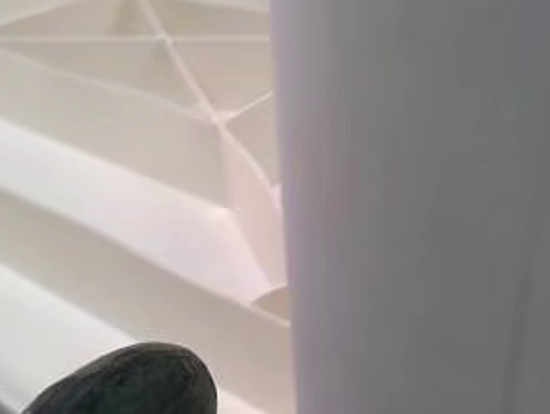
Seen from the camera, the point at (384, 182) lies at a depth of 0.05 metres.
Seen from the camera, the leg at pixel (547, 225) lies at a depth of 0.05 metres.
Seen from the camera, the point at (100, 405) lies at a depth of 0.07 metres.
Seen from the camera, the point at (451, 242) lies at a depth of 0.05 metres.
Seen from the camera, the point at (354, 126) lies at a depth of 0.05 metres.
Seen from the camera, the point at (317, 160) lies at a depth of 0.05 metres.
